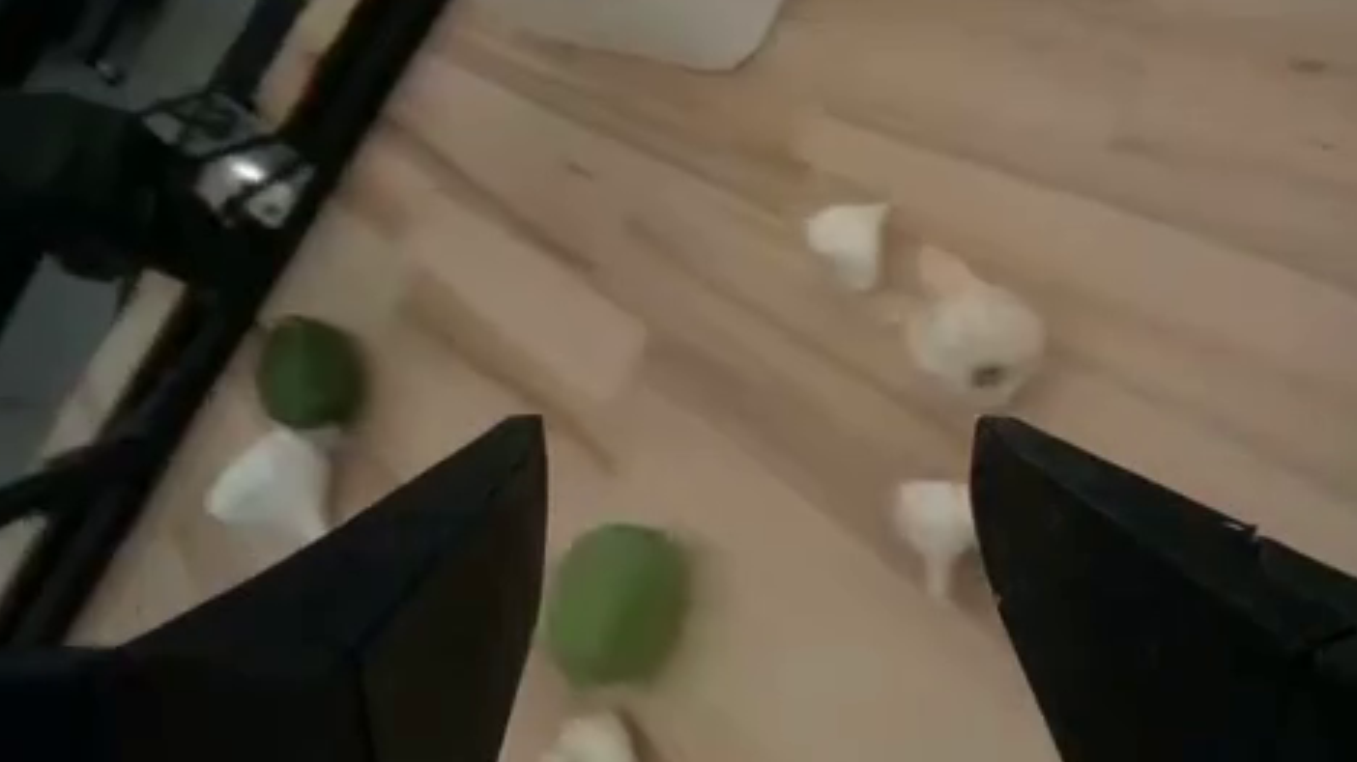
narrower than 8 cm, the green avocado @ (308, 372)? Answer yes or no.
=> yes
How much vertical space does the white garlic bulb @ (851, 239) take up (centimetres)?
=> 2.3
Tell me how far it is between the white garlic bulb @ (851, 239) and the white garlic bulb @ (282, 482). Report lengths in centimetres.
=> 31.7
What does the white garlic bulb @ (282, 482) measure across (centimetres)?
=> 5.1
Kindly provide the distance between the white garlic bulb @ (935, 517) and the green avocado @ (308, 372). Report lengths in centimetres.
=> 34.5
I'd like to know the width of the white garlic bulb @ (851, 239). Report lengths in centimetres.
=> 2.7
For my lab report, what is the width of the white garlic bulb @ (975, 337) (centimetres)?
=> 3.9
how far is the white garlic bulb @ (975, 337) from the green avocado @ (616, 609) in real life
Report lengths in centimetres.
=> 15.9
